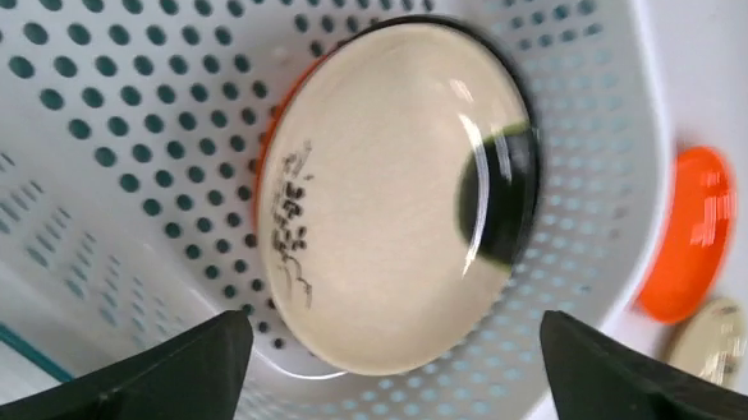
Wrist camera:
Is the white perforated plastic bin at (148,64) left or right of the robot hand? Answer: left
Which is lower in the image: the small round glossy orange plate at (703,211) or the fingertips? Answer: the fingertips
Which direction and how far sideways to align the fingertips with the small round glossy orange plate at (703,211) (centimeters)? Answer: 26.1 centimeters to the right
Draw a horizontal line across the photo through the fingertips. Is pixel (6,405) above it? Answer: no
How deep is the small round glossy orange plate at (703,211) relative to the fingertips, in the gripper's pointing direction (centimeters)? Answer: 22.8 centimeters
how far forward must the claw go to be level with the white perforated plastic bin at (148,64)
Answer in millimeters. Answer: 93 millimeters
